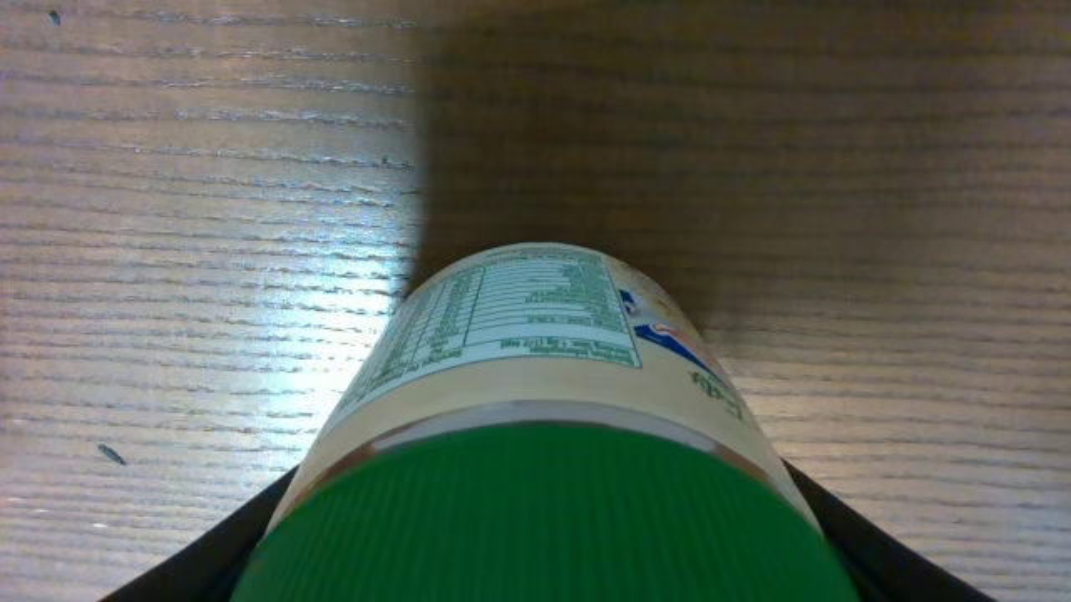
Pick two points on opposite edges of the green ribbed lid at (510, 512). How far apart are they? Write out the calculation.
True span ≈ 5.2 cm
Edge pixels: (293, 512), (795, 512)
Apparent span = 795 − 293 = 502 px
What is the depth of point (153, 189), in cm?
10.3
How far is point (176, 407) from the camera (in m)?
0.120
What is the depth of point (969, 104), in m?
0.096
